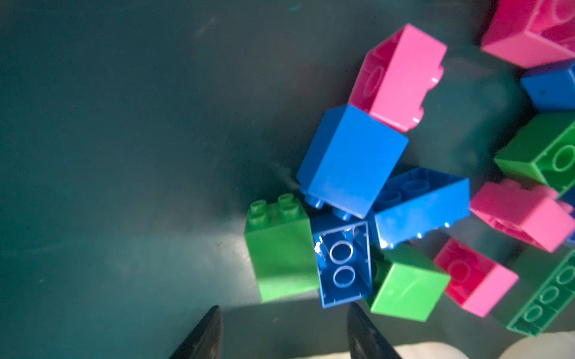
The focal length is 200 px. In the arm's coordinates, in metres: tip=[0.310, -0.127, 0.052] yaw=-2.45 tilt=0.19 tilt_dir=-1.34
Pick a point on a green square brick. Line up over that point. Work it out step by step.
Green square brick: at (278, 229)
Spot straight below the gripper: (281, 289)
Gap right in the picture ≈ -0.002 m
Gap up in the picture ≈ 0.031 m
Picture right, in the arm's axes = (cos(yaw), sin(yaw)) = (cos(-2.45), sin(-2.45)) = (-0.770, -0.638)
Picture up, in the arm's axes = (-sin(yaw), cos(yaw)) = (0.638, -0.770)
Move = gap right × picture right + gap up × picture up = -0.002 × (-0.770, -0.638) + 0.031 × (0.638, -0.770) = (0.021, -0.023) m
Goal = tip + move = (0.310, -0.127) + (0.021, -0.023) = (0.331, -0.150) m
Distance to move = √(0.021² + (-0.023)²) = 0.031 m
Lined up to begin with (within 0.02 m)? 0.031 ≥ 0.02, so no
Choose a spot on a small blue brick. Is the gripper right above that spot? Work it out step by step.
Small blue brick: at (340, 237)
Spot straight below the gripper: (281, 289)
Gap right in the picture ≈ 0.033 m
Gap up in the picture ≈ 0.021 m
Picture right, in the arm's axes = (cos(yaw), sin(yaw)) = (cos(-2.45), sin(-2.45)) = (-0.770, -0.638)
Picture up, in the arm's axes = (-sin(yaw), cos(yaw)) = (0.638, -0.770)
Move = gap right × picture right + gap up × picture up = 0.033 × (-0.770, -0.638) + 0.021 × (0.638, -0.770) = (-0.012, -0.037) m
Goal = tip + move = (0.310, -0.127) + (-0.012, -0.037) = (0.298, -0.164) m
Distance to move = √((-0.012)² + (-0.037)²) = 0.039 m
Lined up (within 0.02 m)? 0.039 ≥ 0.02, so no
